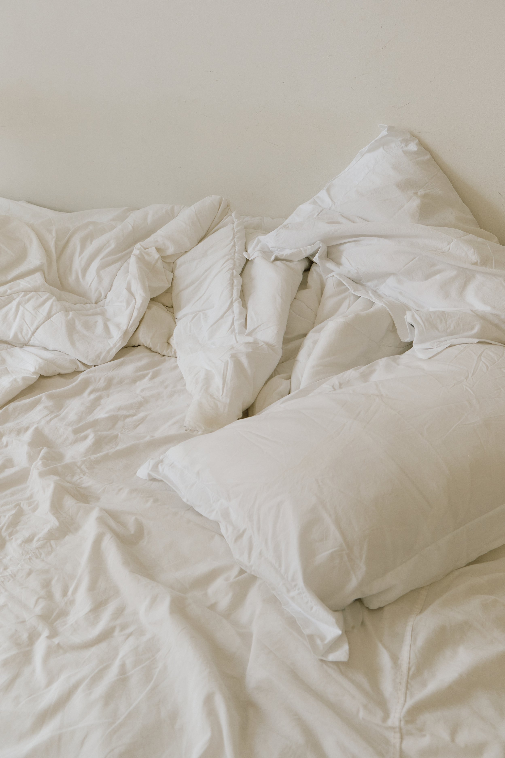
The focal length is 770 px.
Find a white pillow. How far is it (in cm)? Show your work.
Pixel: (374, 198)
Opposite edges: (249, 246), (447, 178)
Apparent size = √((447 - 249)² + (246 - 178)²) = 209 px
Real size ≈ 45.0 cm
Depth = focal length · real size / apparent size = 770 · 45.0 / 209 = 165.8 cm
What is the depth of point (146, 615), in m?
1.111
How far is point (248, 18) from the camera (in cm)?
173.3
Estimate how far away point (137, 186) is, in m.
2.056
